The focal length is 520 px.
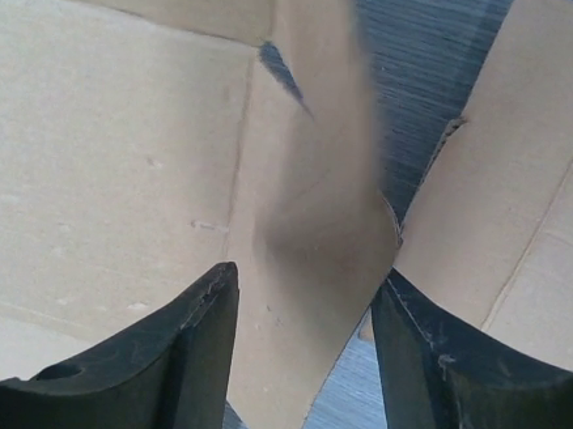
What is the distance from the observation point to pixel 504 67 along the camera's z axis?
20.4 cm

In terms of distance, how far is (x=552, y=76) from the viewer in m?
0.21

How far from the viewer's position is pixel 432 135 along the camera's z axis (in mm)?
246

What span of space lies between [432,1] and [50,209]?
0.22 m

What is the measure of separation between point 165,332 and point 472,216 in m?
0.18

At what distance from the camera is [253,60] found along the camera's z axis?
241mm

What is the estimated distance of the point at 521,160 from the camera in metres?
0.22

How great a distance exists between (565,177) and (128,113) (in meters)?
0.21

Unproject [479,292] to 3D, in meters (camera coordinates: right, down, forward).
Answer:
(0.095, 0.038, 0.249)

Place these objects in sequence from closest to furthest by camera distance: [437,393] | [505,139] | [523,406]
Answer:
[523,406] → [437,393] → [505,139]

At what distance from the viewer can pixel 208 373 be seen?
0.348 feet

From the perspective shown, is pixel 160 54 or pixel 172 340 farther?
pixel 160 54

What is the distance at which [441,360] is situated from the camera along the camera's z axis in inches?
3.00

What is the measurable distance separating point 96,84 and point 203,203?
0.08 metres

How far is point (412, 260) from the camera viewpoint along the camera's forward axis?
0.25 meters

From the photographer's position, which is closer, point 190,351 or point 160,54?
point 190,351

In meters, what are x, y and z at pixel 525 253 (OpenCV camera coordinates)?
(0.113, 0.018, 0.239)

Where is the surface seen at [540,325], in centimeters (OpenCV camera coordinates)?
(12.4, 5.4, 24.4)

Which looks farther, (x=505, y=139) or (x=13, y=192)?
(x=13, y=192)

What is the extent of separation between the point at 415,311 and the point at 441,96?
0.547ft

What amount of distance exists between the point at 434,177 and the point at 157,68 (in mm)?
139

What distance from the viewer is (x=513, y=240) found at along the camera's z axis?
23.7 centimetres

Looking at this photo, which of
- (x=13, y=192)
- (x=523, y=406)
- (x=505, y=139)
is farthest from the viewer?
(x=13, y=192)
